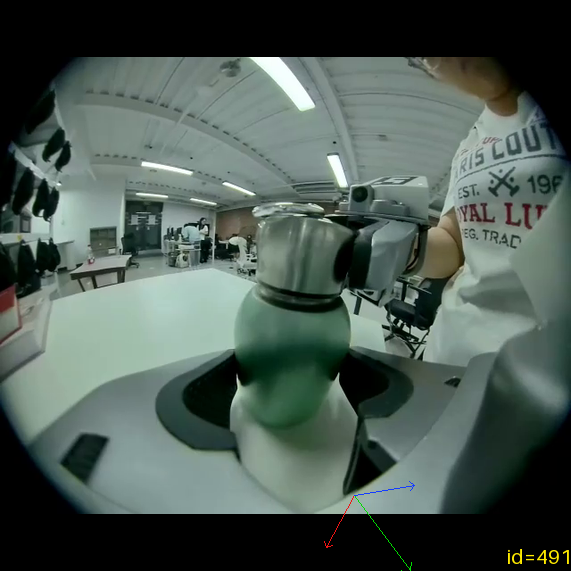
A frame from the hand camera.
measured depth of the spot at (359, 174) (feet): 8
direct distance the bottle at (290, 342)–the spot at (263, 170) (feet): 14
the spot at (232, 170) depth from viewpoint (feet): 10
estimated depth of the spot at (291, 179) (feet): 11
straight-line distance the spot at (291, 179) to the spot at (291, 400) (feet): 15
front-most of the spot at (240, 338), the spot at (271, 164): spot at (240, 338)
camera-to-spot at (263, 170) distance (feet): 10
